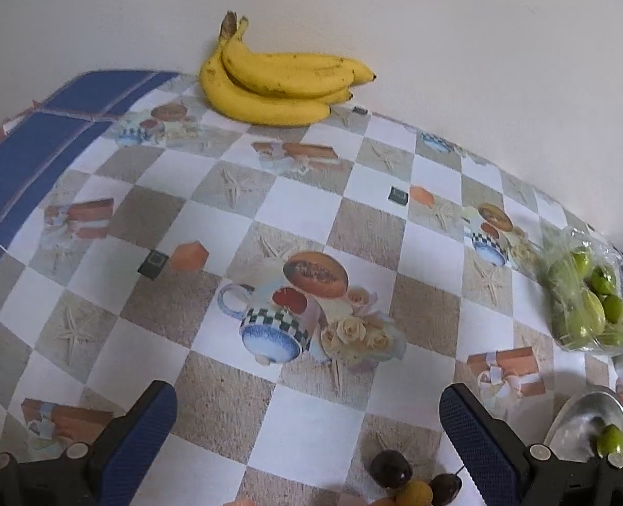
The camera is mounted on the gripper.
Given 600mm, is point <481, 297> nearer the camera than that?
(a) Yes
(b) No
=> a
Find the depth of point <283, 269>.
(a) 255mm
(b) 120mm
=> a
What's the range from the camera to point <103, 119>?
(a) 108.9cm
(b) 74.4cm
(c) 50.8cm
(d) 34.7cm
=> d
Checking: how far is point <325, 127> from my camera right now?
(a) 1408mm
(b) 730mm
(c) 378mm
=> c
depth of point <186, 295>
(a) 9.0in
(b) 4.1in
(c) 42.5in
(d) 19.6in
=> a
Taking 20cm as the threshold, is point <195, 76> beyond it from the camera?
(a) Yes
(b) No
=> a
